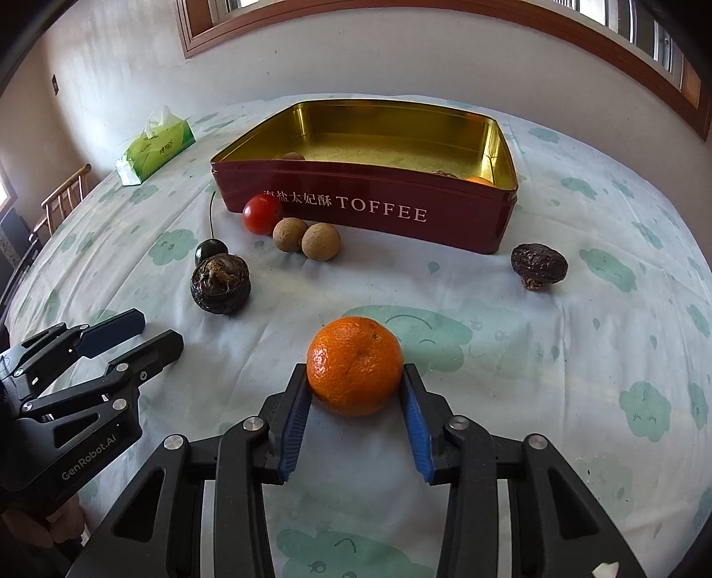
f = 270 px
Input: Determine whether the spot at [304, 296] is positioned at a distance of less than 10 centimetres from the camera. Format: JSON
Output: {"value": false}
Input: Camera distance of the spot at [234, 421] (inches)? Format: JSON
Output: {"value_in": 4.7}
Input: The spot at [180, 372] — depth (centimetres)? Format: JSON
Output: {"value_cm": 13.4}
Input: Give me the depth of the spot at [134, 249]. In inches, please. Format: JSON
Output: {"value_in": 8.3}
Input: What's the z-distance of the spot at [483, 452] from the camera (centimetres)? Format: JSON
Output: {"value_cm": 6.2}
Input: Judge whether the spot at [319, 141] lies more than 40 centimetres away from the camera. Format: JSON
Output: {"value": false}
